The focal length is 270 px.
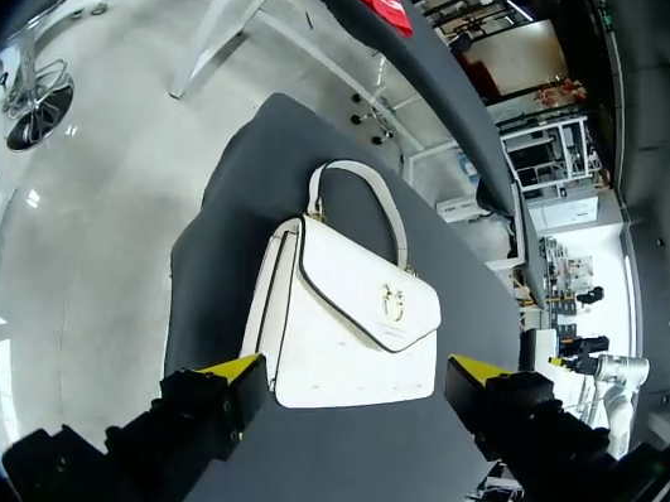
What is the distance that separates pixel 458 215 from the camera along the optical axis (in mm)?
1375

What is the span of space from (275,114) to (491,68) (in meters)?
5.419

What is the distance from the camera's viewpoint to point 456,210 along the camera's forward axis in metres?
1.392

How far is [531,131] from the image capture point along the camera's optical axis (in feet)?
7.389

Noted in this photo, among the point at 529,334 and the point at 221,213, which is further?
the point at 529,334

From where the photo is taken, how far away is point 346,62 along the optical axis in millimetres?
1681

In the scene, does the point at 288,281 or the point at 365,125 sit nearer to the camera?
the point at 288,281

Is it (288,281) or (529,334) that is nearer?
(288,281)

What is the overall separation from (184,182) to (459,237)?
35.57 inches

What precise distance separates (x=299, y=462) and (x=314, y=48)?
159.3 centimetres

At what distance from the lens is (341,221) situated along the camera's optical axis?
28.3cm

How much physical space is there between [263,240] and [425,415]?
0.353 m

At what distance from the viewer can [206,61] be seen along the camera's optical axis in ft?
2.886

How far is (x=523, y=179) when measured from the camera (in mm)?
3198

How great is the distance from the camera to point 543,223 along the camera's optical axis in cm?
372.1

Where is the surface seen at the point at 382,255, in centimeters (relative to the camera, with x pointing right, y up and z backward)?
(5.8, -0.5, -32.0)

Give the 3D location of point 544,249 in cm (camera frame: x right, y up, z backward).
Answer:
(404.3, 10.2, -402.2)

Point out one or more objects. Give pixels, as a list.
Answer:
- bag (350, 326)
